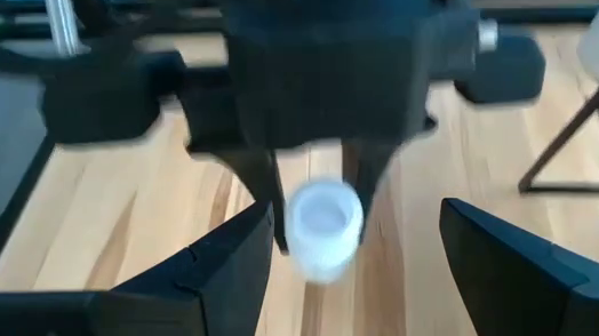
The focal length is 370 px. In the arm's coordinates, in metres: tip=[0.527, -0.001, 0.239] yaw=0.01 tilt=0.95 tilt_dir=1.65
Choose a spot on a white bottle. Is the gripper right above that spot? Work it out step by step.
White bottle: at (324, 224)
Where the gripper would land: (368, 331)
Gap right in the image ≈ -0.016 m
Gap up in the image ≈ 0.013 m
Image right, in the arm's axes = (cos(yaw), sin(yaw)) = (cos(0.01), sin(0.01)) = (1.000, 0.010)
Image up, in the arm's axes = (-sin(yaw), cos(yaw)) = (-0.010, 1.000)
Move = gap right · image right + gap up · image up = -0.016 · (1.000, 0.010) + 0.013 · (-0.010, 1.000) = (-0.016, 0.013) m
Goal = tip + move = (0.527, -0.001) + (-0.016, 0.013) = (0.511, 0.012) m
Length of the move = √((-0.016)² + 0.013²) = 0.021 m
Lined up (within 0.02 m)? 0.021 ≥ 0.02, so no
